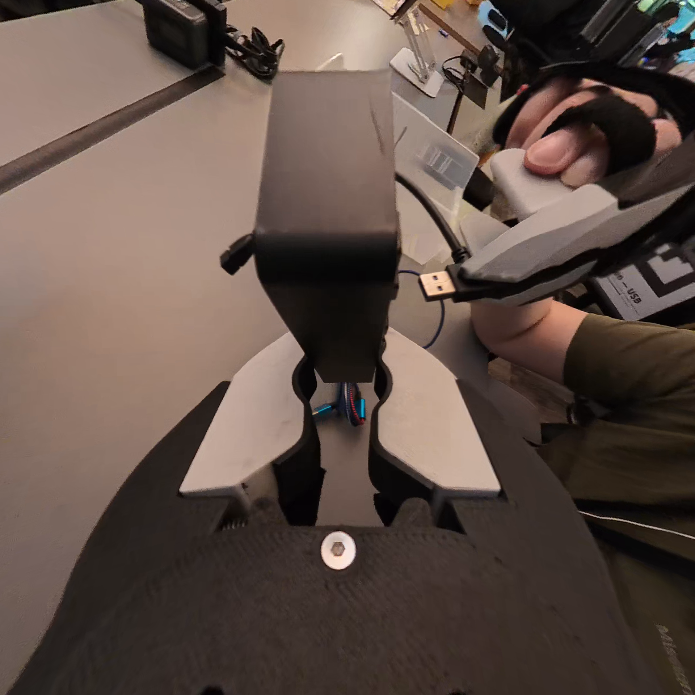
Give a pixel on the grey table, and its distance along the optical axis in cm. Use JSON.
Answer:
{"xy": [113, 263], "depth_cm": 28.5}

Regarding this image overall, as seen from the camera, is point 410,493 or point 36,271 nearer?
point 410,493

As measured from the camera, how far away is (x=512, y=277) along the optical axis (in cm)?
11.9

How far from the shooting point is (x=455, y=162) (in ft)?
1.702

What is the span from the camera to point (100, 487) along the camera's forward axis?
21.4 centimetres

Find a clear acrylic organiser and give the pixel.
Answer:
[432,161]

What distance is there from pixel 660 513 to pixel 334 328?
0.414 m

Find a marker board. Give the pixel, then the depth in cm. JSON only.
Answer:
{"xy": [658, 278], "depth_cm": 57.7}

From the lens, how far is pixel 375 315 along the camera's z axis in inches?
2.48

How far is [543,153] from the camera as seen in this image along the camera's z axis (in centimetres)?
12.3

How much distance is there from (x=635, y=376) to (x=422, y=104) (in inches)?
36.03

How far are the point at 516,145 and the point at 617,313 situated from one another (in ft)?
2.251

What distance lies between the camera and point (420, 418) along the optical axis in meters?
0.080

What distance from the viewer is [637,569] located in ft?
0.891

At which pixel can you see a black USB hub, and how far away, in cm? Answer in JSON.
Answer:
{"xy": [327, 210], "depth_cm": 4.8}

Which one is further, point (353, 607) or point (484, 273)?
point (484, 273)

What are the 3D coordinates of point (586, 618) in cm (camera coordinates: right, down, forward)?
(3.7, 4.2, 4.5)

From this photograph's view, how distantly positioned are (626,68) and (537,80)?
0.122 ft

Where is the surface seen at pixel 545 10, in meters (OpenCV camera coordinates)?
(0.907, -1.544, 1.335)

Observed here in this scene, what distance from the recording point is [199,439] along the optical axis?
0.074 meters

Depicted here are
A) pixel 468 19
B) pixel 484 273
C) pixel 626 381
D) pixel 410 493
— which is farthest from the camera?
pixel 468 19
